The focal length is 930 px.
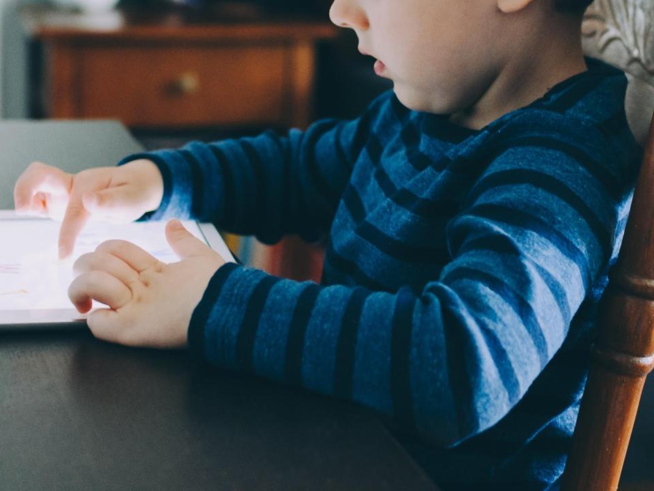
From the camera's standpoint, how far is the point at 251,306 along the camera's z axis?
49 cm

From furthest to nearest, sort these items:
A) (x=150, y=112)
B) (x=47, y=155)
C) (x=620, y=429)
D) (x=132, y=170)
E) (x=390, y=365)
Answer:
(x=150, y=112), (x=47, y=155), (x=132, y=170), (x=620, y=429), (x=390, y=365)

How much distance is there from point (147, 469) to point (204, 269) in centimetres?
16

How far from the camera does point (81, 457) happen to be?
384mm

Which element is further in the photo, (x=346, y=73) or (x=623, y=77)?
(x=346, y=73)

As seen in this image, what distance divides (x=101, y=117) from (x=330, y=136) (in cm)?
120

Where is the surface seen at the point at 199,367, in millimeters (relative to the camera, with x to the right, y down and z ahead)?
(-65, 62, 475)

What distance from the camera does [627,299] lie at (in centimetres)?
53

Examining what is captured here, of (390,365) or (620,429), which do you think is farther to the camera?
(620,429)

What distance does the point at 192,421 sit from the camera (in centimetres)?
42

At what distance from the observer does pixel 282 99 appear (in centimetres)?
207

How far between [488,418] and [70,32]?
5.25 ft

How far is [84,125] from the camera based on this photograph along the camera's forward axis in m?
1.00

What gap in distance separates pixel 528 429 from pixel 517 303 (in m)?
0.16

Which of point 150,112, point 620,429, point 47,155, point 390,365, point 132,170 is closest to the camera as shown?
point 390,365

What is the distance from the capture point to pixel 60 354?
18.8 inches

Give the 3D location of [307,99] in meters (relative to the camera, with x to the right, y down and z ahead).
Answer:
(-0.04, -0.33, 2.07)

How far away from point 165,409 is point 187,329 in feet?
0.21

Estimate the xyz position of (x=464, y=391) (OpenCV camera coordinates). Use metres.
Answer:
(0.07, 0.07, 0.45)

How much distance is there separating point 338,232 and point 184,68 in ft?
4.31

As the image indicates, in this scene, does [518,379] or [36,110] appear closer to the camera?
[518,379]

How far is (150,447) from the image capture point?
394 millimetres

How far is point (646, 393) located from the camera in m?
1.38
